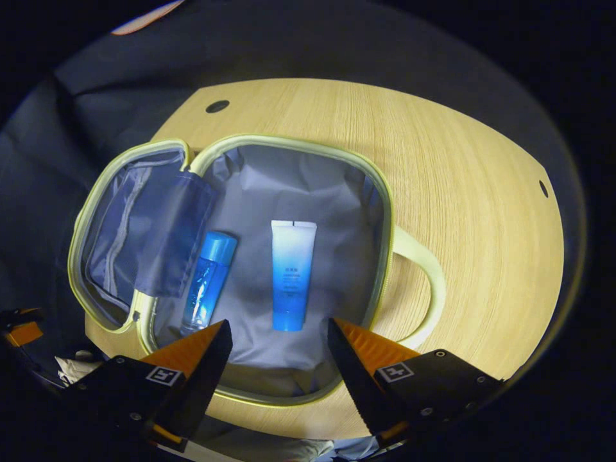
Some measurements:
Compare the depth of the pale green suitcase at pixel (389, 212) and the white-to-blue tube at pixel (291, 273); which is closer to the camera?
The pale green suitcase
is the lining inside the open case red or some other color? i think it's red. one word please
gray
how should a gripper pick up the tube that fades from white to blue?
gently, across its sides
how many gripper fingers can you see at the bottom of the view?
two fingers
